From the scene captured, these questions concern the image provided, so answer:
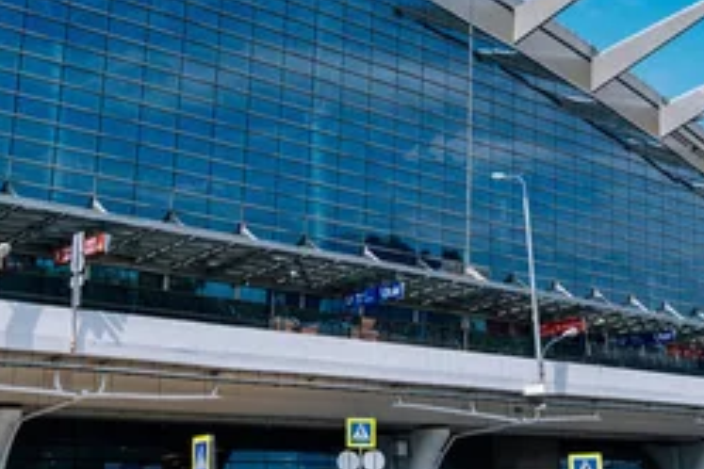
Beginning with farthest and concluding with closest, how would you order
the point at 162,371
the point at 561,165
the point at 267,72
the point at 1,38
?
the point at 561,165 → the point at 267,72 → the point at 1,38 → the point at 162,371

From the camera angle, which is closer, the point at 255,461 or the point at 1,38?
the point at 1,38

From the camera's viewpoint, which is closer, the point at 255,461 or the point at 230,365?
the point at 230,365

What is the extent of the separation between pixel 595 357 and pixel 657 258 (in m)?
13.8

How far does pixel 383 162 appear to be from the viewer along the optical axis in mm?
49287

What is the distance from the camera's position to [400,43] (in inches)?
2041

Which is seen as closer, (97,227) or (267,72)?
(97,227)

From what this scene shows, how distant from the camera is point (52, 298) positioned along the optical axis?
34.7 meters

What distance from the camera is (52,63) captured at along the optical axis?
38526mm

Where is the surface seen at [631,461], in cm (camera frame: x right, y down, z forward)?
(1540, 1249, 6627)

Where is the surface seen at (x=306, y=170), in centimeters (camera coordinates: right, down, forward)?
(-183, -257, 4597)

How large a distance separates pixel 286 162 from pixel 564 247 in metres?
18.2

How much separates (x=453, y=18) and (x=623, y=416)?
1935 cm

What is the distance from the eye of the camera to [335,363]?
3547cm

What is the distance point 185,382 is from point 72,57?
1252 cm

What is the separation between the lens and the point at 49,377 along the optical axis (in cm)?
3139

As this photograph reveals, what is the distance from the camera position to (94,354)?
28955 mm

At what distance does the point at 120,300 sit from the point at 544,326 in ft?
77.9

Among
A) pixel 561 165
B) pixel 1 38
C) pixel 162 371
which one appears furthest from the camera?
pixel 561 165

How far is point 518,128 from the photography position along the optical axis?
56.7m

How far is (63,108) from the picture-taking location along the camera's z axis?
3847cm

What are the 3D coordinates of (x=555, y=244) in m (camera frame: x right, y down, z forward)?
(9.86, 0.41, 57.07)

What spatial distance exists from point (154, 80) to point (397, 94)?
13351 millimetres
